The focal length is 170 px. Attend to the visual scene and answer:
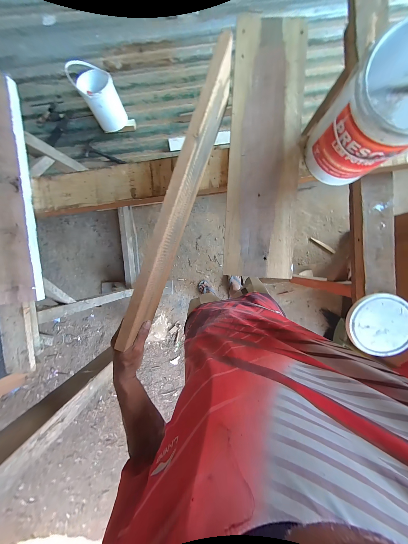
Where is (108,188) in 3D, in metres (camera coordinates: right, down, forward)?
(-0.293, -0.255, 0.531)

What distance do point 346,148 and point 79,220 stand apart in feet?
5.691

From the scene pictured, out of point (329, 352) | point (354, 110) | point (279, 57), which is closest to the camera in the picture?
point (329, 352)

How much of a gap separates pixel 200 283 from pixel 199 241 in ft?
1.109

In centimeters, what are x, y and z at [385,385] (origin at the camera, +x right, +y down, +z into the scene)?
(19.7, 12.3, 18.7)

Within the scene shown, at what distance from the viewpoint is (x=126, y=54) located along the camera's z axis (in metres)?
1.012

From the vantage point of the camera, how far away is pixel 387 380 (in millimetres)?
191

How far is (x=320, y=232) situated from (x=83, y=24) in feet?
6.326

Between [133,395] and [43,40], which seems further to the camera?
[43,40]

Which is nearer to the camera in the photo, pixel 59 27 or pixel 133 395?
pixel 133 395

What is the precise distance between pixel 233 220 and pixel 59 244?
1682 mm

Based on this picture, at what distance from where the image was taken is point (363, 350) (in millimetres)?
505

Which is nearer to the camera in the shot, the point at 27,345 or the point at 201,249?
the point at 27,345

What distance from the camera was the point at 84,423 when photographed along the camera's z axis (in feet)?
4.955

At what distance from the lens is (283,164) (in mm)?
445

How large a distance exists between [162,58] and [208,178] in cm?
117.3

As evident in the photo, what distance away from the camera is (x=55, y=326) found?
59.22 inches

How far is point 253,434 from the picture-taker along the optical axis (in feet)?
0.519

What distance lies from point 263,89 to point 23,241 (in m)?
0.813

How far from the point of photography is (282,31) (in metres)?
0.443

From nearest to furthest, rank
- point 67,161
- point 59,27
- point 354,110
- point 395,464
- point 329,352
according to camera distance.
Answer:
point 395,464, point 329,352, point 354,110, point 67,161, point 59,27

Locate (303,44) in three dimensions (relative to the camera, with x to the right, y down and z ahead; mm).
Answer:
(256, -583, 444)

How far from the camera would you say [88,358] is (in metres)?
1.461
